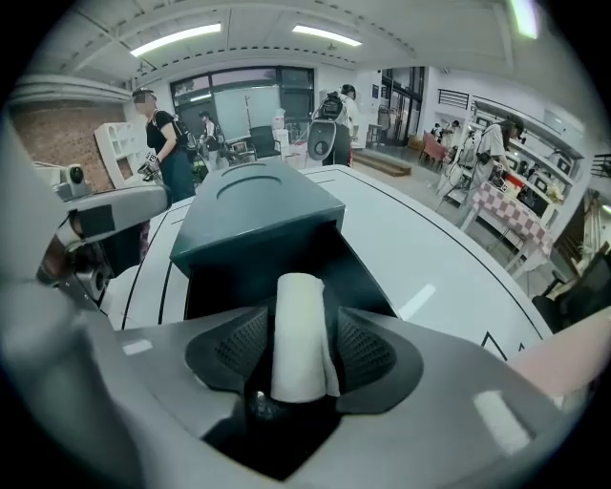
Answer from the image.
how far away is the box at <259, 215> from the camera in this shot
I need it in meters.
0.116m

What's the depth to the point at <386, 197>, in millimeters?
280mm

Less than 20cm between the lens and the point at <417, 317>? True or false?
true

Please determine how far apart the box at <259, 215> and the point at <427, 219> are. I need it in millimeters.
290mm

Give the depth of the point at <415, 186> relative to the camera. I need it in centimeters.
236.3cm

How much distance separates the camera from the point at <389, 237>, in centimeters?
19.2cm

